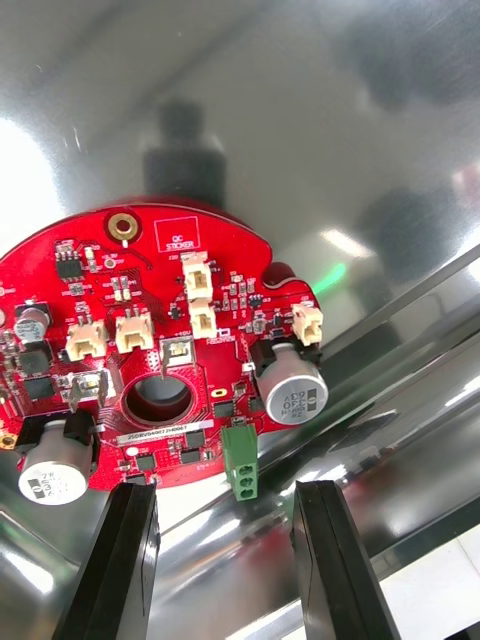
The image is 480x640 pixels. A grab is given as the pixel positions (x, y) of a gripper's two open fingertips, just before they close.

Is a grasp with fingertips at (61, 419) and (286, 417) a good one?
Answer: No

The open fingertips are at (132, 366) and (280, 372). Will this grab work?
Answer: No

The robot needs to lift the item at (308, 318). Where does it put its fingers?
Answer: [[212, 346], [349, 359]]

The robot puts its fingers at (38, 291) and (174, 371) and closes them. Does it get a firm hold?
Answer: No

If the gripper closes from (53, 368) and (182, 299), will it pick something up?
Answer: No

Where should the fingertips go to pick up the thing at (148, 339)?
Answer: [[93, 266], [135, 390]]

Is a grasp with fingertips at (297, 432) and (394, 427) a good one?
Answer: No

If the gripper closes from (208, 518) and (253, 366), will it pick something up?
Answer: No

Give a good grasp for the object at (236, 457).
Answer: [[185, 453], [286, 451]]

